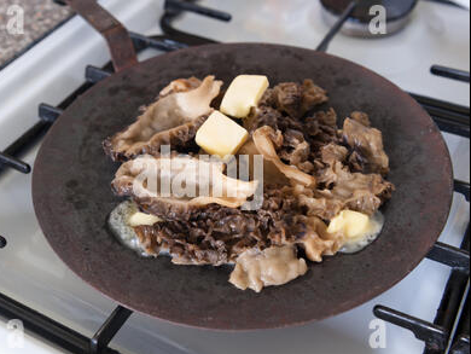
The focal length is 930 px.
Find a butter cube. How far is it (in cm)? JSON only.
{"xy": [221, 135], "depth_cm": 56.0}
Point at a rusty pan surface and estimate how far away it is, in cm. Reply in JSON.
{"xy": [207, 286], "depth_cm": 51.8}
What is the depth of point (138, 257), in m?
0.53
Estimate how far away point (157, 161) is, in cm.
55.4
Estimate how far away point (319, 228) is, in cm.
53.3
